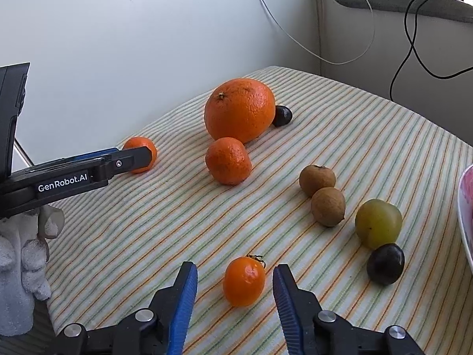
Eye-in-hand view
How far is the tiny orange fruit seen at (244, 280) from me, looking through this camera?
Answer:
approximately 0.126m
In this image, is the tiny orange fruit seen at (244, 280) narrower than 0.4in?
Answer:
nope
